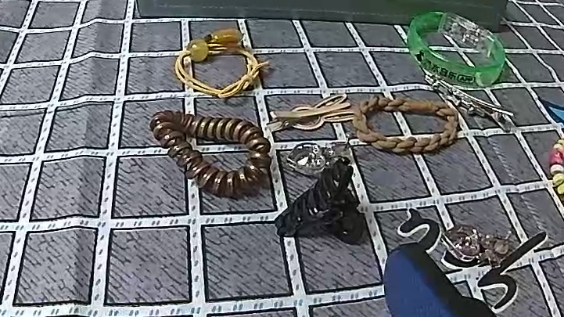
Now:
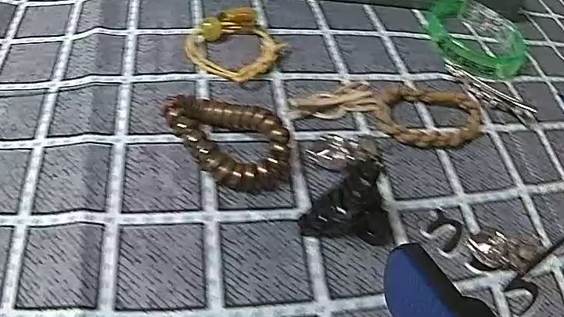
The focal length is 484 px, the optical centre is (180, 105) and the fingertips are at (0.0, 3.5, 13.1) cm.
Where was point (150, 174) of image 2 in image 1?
[140, 183]
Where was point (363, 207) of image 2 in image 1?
[335, 206]
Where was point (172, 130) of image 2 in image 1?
[159, 143]
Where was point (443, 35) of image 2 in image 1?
[423, 48]
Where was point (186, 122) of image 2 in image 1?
[172, 135]
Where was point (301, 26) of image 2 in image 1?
[285, 45]
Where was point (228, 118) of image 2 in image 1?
[211, 131]
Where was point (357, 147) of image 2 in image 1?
[334, 154]
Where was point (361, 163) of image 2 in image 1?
[334, 167]
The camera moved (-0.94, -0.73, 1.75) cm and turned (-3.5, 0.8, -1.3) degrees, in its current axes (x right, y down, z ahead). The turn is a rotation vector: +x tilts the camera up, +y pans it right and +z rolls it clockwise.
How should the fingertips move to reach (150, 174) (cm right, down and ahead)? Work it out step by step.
In image 1: (140, 183)
Lens distortion: small
Corrected for the turn = (140, 183) rotated by (3.5, -0.8, 1.3) degrees = (132, 152)
Parallax in y = 152 - 174 = -22 px
Pixels from centre = 152 - 105 = 47 px
Depth = (focal length * move down - pixels from centre * move ahead) / parallax = (484 * (-0.73) - 47 * 1.75) / (-22) = (-353.32 - 82.25) / (-22) = -435.57 / (-22) = 19.8 cm
Right of the camera = (x - centre x) * depth / focal length = (150 - 180) * 19.8 / 484 = -1.2 cm
Down from the camera = (y - centre y) * depth / focal length = (174 - 105) * 19.8 / 484 = 2.8 cm
From the fingertips = (right, down, depth) - fingertips = (-1.2, 2.8, 19.8) - (0.0, 3.5, 13.1) = (-1.2, -0.7, 6.7) cm
Between the fingers? no
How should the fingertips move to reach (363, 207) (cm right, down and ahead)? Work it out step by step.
In image 1: (335, 206)
Lens distortion: too large to triangulate
Estimated depth ~ 17.5 cm
Right of the camera ~ 7.1 cm
Down from the camera ~ 3.9 cm
From the fingertips = (right, down, depth) - fingertips = (7.1, 3.9, 17.5) - (0.0, 3.5, 13.1) = (7.1, 0.4, 4.4) cm
Between the fingers? no
